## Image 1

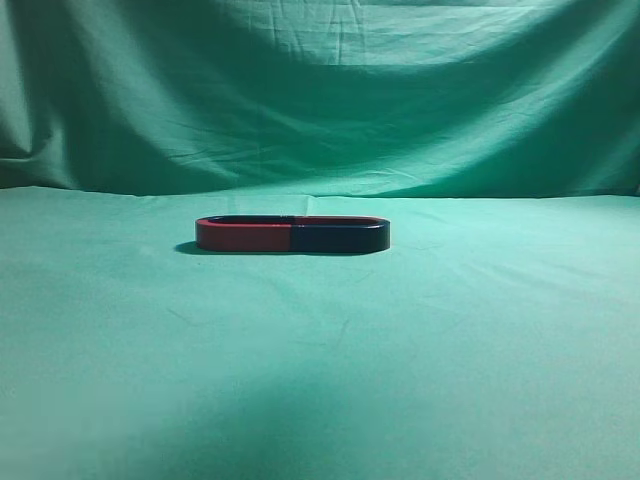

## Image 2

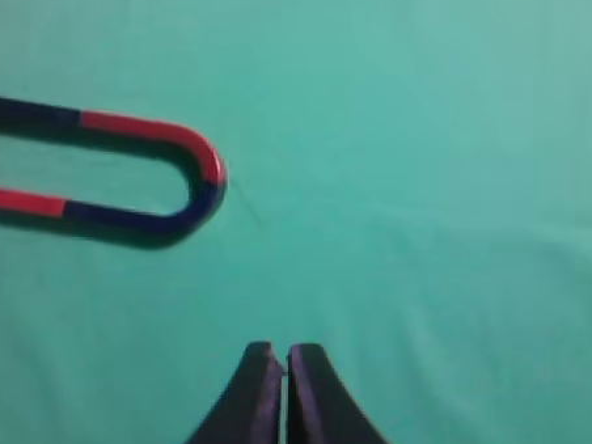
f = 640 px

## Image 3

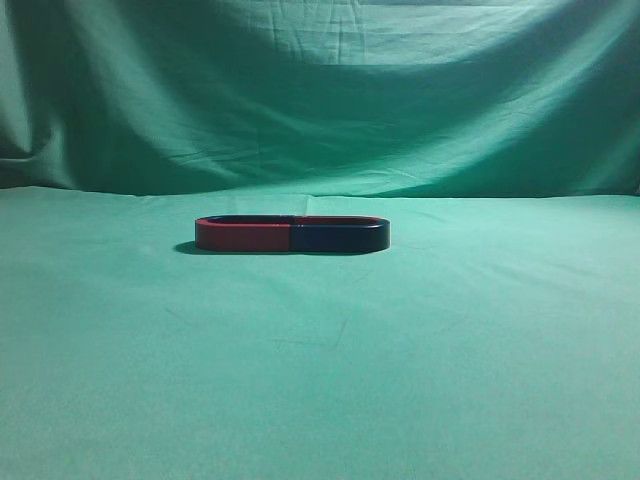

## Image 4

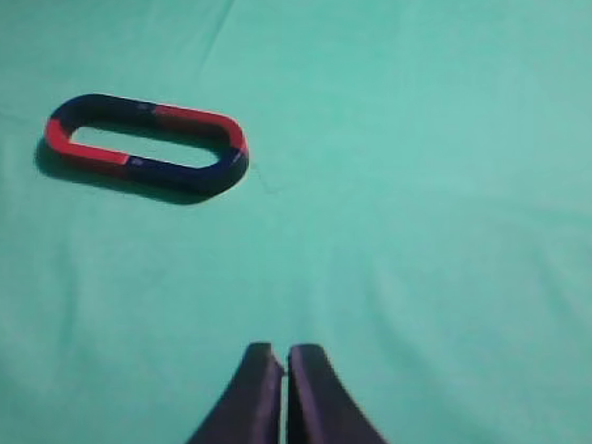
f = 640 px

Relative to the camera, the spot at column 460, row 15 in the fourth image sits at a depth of 0.526 m.
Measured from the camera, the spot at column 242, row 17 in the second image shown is 0.392 m away.
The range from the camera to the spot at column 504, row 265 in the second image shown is 0.381 m.
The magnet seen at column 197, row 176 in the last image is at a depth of 0.445 m.
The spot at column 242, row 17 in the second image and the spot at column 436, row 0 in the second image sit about 0.118 m from each other.
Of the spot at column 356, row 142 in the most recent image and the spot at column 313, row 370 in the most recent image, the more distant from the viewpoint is the spot at column 356, row 142 in the most recent image.
